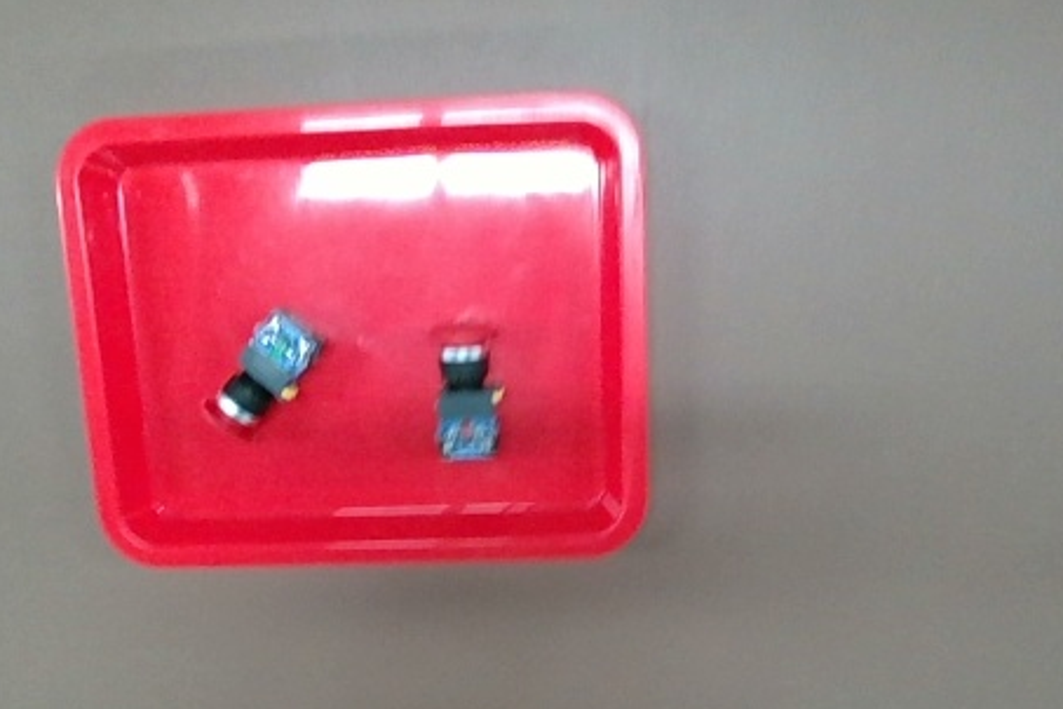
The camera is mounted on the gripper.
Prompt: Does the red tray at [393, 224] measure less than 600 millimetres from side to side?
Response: Yes

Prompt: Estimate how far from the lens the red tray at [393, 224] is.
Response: 538 millimetres

